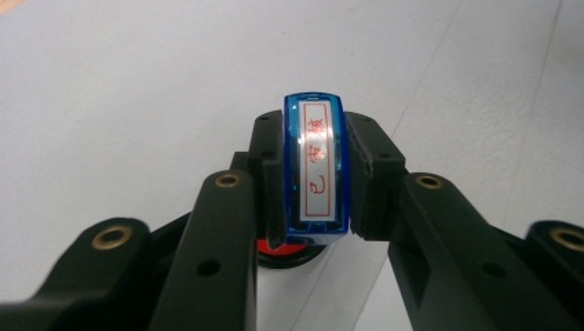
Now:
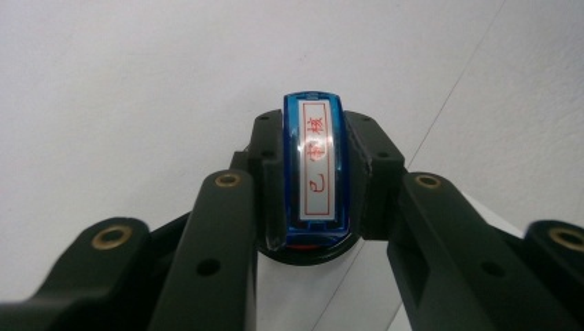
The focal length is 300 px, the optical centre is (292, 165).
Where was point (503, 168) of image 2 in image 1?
hidden
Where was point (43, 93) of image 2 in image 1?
[51, 135]
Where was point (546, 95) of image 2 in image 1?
[475, 121]
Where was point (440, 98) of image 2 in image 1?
[390, 126]
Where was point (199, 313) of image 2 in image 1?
on the gripper
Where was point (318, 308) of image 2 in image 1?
[296, 307]
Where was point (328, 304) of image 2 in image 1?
[305, 303]
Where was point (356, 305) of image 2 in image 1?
[328, 303]
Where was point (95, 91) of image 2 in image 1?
[97, 132]
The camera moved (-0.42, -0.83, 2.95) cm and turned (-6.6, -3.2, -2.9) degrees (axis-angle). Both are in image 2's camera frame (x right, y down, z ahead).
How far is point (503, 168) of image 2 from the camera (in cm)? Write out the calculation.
Same point in image 1: hidden, so can't triangulate
Depth by eye ≈ 17.0 cm
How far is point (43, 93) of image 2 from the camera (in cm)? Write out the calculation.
Same point in image 1: (51, 135)
Lens distortion: small
Corrected for the turn = (51, 135) rotated by (6.6, 3.2, 2.9) degrees = (76, 90)
Shift in x = 76 − 43 = 33 px
Pixels from centre = 76 − 292 = -216 px
Depth = (focal length × move right − pixels from centre × move ahead) ÷ shift = (300 × (-0.42) − (-216) × 2.95) ÷ 33 = (-126 − (-637.2)) ÷ 33 = 511.2 ÷ 33 = 15.5 cm
